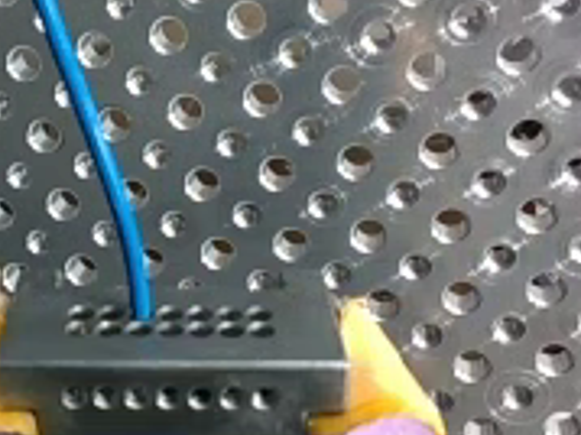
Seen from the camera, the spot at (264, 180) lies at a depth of 25.4 cm.
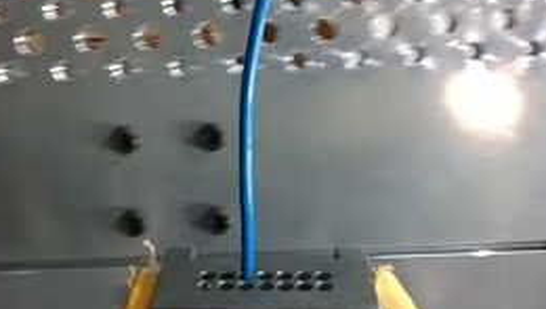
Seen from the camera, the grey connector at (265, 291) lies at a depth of 11.4 cm.
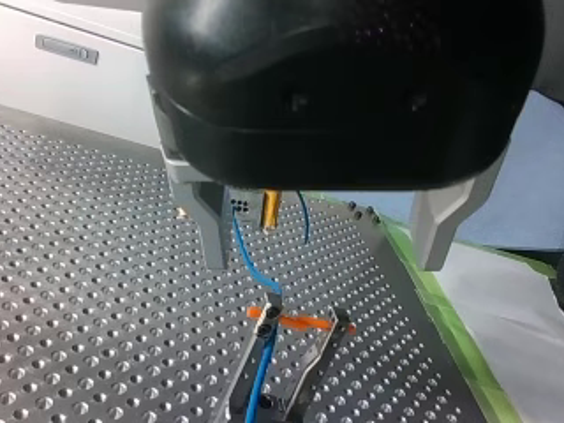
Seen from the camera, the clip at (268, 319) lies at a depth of 17.1 cm.
